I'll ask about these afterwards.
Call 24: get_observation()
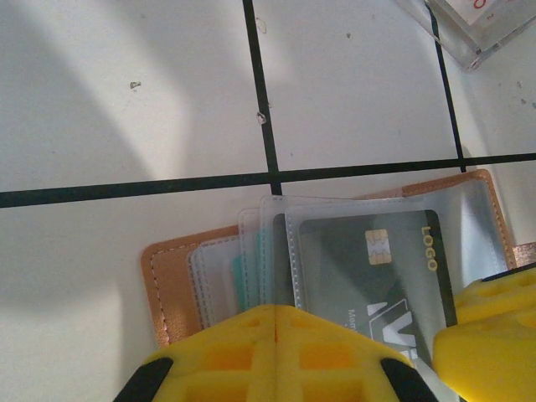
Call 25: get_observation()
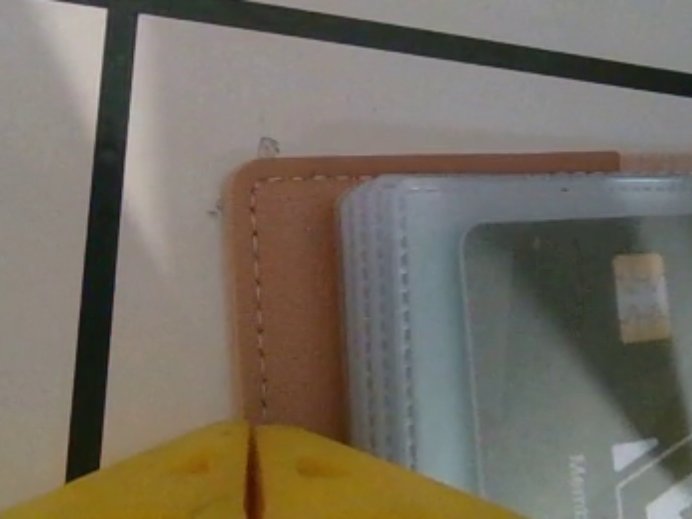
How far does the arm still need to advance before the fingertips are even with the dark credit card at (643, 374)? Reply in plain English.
0.4 inches more.
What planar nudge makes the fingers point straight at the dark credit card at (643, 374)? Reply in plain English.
The offset is 2.0 inches right and 0.2 inches up.
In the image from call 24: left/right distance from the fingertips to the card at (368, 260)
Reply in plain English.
Best guess: 1.3 inches right.
